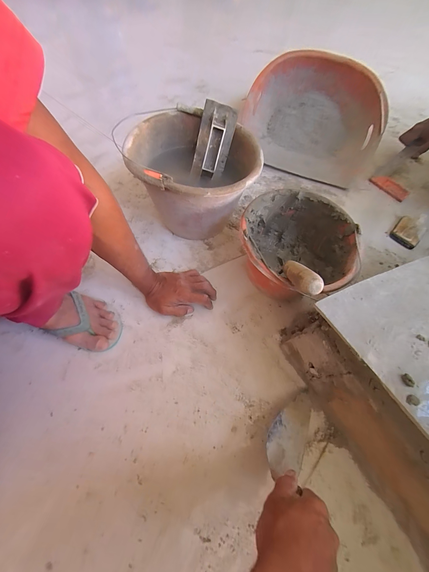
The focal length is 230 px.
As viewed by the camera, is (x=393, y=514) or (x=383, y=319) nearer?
(x=383, y=319)

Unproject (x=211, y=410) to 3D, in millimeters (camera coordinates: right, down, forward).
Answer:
(-6, 240, 445)

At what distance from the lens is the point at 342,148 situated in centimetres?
78.1

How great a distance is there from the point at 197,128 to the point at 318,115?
20.11 inches

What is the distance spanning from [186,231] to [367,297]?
41.0 cm

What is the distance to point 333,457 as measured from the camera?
1.395ft

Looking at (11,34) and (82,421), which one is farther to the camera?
(82,421)

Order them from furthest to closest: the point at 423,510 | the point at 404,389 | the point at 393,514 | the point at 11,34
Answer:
the point at 393,514 > the point at 423,510 > the point at 404,389 > the point at 11,34

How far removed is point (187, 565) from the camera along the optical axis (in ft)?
1.151

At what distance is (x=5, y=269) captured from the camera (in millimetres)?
156

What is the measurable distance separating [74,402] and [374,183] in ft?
3.286

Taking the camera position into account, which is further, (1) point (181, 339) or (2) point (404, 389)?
(1) point (181, 339)

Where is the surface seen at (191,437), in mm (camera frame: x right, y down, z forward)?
(-42, 278, 424)

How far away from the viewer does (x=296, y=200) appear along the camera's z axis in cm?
51.3

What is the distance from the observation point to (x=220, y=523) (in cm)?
37.5

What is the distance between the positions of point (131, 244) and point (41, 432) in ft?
1.225

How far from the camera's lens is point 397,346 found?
1.051 ft

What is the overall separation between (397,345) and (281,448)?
0.242m

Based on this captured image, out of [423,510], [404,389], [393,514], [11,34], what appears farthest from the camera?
[393,514]

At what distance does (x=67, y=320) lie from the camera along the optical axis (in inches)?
17.86

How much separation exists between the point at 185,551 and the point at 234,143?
2.587ft

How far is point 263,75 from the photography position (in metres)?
0.738

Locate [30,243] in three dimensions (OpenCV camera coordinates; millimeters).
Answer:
(-124, -29, 155)
